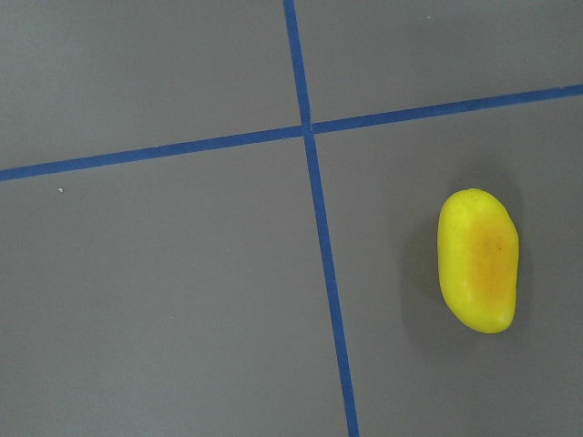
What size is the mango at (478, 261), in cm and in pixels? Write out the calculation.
True size ≈ 12.1 cm
Edge pixels: (478, 188), (478, 330)
Size in pixels = 330 - 188 = 142 px
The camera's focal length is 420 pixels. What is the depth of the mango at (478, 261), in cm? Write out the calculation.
Distance from the camera = focal length * true size / size in pixels = 420 * 12.1 / 142 = 35.8 cm
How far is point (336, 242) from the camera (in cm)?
38.4
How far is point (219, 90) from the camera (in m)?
0.379
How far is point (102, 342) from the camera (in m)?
0.393
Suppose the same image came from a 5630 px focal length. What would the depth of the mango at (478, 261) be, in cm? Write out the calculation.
Distance from the camera = focal length * true size / size in pixels = 5630 * 12.1 / 142 = 479.7 cm
